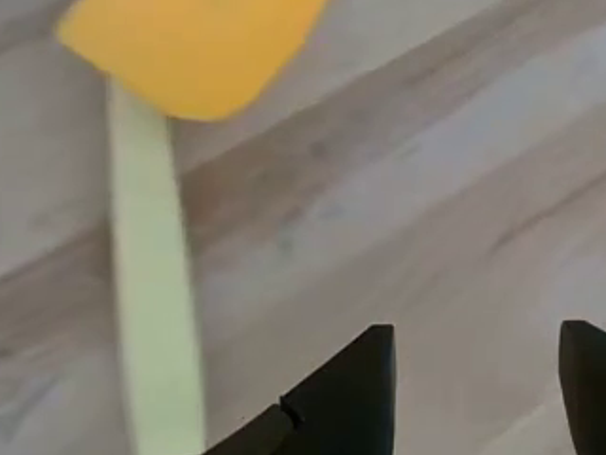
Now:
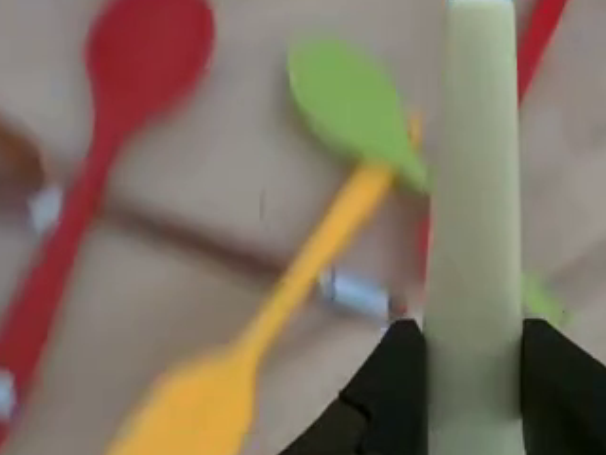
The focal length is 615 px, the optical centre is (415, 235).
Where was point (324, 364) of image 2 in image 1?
out of view
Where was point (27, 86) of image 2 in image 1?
out of view
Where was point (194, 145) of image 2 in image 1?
out of view
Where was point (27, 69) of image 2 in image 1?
out of view
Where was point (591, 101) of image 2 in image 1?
out of view
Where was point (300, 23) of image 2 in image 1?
out of view
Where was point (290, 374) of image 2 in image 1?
out of view
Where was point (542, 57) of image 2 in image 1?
out of view
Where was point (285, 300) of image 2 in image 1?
out of view
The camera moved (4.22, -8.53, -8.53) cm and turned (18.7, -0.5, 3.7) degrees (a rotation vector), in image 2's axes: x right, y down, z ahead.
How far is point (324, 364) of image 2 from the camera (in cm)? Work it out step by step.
Match in image 1: out of view, so can't triangulate
Depth: about 26.9 cm
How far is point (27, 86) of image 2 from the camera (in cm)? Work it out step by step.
Match in image 1: out of view, so can't triangulate
Depth: about 22.7 cm
